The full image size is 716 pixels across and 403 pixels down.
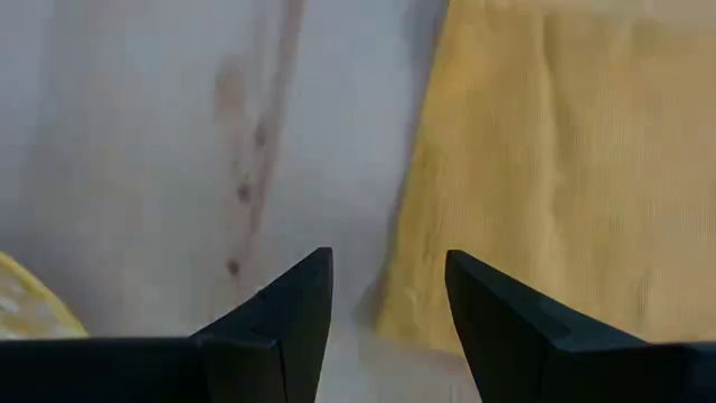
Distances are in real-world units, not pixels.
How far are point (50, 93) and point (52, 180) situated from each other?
0.109 feet

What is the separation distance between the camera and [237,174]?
0.131m

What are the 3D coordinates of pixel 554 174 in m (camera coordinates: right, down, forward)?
(0.068, -0.010, 0.124)

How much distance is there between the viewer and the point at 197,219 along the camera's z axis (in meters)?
0.133

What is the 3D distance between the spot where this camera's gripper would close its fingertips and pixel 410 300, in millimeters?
25

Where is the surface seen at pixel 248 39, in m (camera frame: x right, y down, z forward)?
(-0.040, -0.060, 0.132)

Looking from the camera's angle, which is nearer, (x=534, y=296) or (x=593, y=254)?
(x=534, y=296)

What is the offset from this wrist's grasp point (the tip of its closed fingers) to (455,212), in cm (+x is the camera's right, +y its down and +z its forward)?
(2.4, -1.5, 1.8)

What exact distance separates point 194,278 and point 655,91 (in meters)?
0.172

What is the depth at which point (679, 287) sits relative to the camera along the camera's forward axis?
0.123 meters

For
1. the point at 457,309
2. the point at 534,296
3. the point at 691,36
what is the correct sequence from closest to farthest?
1. the point at 534,296
2. the point at 457,309
3. the point at 691,36

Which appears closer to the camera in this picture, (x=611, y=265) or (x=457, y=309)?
(x=457, y=309)

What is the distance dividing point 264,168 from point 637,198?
129 mm

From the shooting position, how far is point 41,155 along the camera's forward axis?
137 mm

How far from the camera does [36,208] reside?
0.447 ft

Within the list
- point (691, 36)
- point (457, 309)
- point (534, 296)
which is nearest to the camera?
point (534, 296)

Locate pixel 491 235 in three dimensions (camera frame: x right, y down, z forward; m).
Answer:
(0.047, 0.011, 0.126)

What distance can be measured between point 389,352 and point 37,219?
141mm

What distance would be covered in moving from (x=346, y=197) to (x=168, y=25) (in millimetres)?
93

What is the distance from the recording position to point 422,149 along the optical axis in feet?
0.417

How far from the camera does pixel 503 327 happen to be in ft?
0.237

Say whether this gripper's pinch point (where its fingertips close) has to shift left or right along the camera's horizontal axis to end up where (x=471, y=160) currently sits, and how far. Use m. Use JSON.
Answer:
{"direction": "right", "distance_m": 0.029}

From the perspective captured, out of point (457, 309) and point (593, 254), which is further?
point (593, 254)

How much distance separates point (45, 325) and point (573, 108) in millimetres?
188

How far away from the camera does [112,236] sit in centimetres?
13.4

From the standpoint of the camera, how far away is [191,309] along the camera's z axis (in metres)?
0.132

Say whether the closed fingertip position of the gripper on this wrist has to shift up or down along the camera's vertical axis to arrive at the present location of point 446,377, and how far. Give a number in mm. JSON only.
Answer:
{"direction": "down", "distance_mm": 43}
